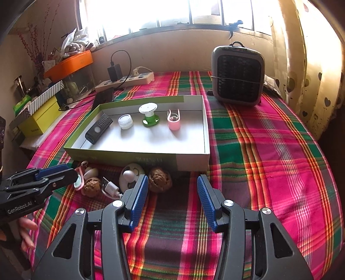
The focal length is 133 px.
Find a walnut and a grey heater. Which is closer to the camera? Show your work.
Walnut: at (160, 180), depth ≈ 13.7 cm
Grey heater: at (237, 75), depth ≈ 21.8 cm
Comparison: 13.7 < 21.8
Answer: walnut
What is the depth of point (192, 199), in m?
0.14
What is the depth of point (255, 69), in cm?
19.3
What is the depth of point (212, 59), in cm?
23.1
